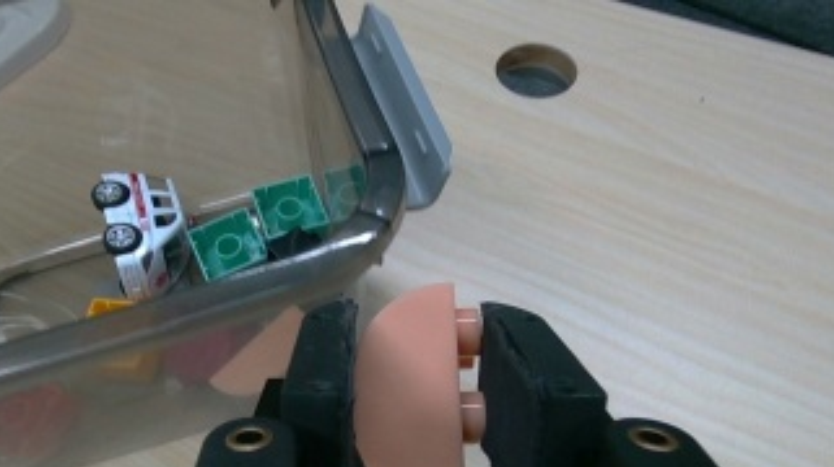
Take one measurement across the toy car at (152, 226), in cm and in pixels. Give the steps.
Actual span ≈ 3.8 cm
Edges: (103, 243), (182, 217)
Span in the image = sqrt((182 - 103)^2 + (243 - 217)^2) = 83 px
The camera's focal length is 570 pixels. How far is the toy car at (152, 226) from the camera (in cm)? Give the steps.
Depth = focal length * actual span / span in the image = 570 * 3.8 / 83 = 26.1 cm
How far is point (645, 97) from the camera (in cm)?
33.6
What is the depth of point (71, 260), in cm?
30.6
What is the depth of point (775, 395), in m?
0.248
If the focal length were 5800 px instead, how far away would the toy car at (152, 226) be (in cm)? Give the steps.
Depth = focal length * actual span / span in the image = 5800 * 3.8 / 83 = 265.5 cm
